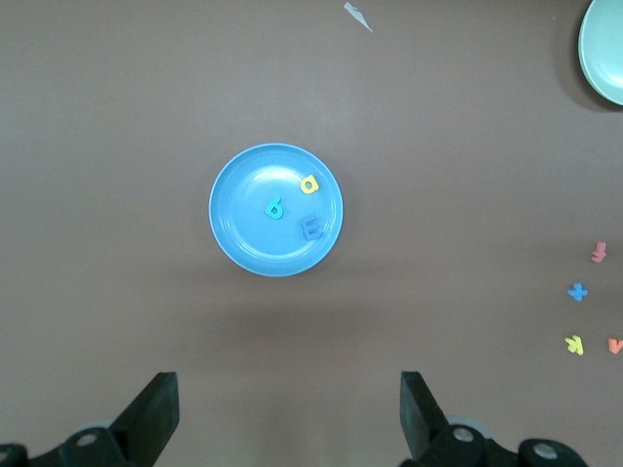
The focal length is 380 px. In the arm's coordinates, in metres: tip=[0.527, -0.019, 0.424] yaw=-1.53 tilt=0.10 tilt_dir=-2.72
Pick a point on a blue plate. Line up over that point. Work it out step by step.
Blue plate: at (243, 209)
Spot straight below the gripper: (296, 227)
Error right in the picture ≈ -0.079 m
Error up in the picture ≈ 0.030 m
Picture right, in the arm's axes = (cos(yaw), sin(yaw)) = (cos(-1.53), sin(-1.53)) = (0.041, -0.999)
Picture up, in the arm's axes = (-sin(yaw), cos(yaw)) = (0.999, 0.041)
Move = error right × picture right + error up × picture up = -0.079 × (0.041, -0.999) + 0.030 × (0.999, 0.041) = (0.027, 0.080) m
New position = tip + move = (0.527, -0.019) + (0.027, 0.080) = (0.554, 0.061) m
Distance to move = √(0.027² + 0.080²) = 0.084 m
Lined up before moving (within 0.02 m)? 0.084 ≥ 0.02, so no
